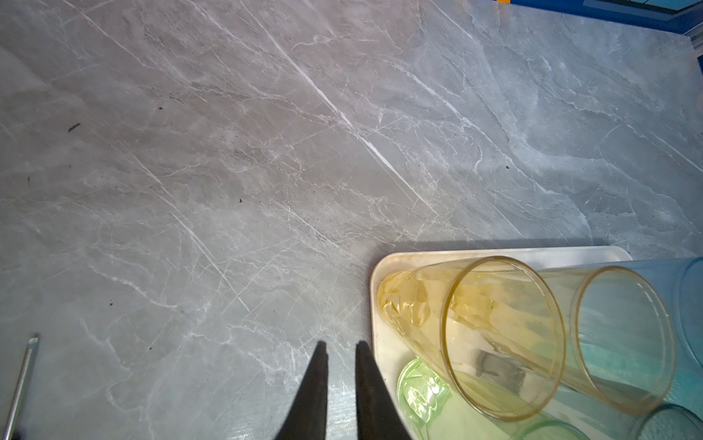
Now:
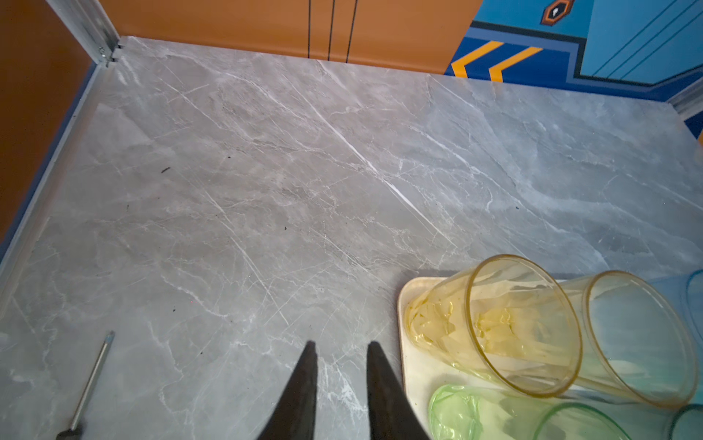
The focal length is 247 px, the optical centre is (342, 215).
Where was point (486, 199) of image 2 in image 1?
[475, 157]
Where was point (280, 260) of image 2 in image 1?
[236, 239]
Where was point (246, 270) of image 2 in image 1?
[196, 253]
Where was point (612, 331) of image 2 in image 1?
[591, 318]
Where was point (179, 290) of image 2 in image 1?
[114, 281]
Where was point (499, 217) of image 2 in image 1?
[487, 178]
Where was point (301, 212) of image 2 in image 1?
[259, 180]
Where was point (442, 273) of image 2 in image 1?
[420, 245]
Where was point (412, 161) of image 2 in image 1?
[394, 111]
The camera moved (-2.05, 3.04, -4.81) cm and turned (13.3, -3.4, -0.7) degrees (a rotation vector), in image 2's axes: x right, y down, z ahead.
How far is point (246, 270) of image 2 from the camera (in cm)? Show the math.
Match in image 1: (196, 253)
Lens distortion: small
With the camera's turn undone = (196, 253) rotated by (-13.3, 3.4, 0.7) degrees = (206, 311)
Parallax in y = 311 − 270 = 41 px
Pixels from centre = 311 − 215 = 96 px
Depth = (focal length × move down − pixels from centre × move ahead) / parallax = (247 × 3.04 − 96 × (-4.81)) / 41 = (750.88 − (-461.76)) / 41 = 1212.64 / 41 = 29.6 cm
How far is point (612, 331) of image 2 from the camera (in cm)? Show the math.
Match in image 1: (591, 318)
Lens distortion: small, but non-square pixels can throw off triangulation
Estimated depth ≈ 21.3 cm
